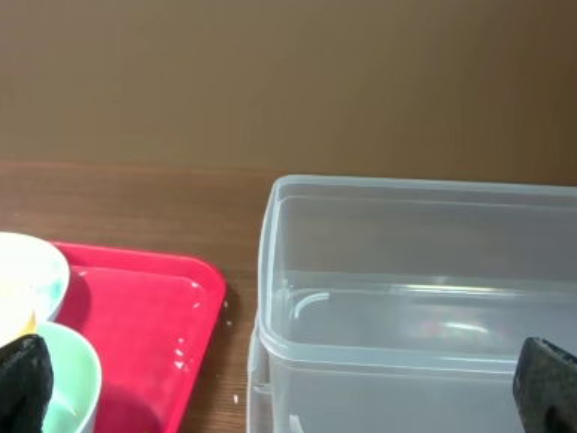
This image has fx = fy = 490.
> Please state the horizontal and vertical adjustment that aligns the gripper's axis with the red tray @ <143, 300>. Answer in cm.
Shift 11.4 centimeters left and 17.8 centimeters down.
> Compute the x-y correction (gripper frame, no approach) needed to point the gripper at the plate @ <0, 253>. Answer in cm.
Move the gripper 25.4 centimeters left and 16.4 centimeters down.
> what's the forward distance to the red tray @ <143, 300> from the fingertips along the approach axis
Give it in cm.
24.2 centimeters along the approach axis.
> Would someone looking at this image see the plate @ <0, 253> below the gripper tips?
No.
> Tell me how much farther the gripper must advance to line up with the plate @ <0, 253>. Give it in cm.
It's 29.0 centimeters.
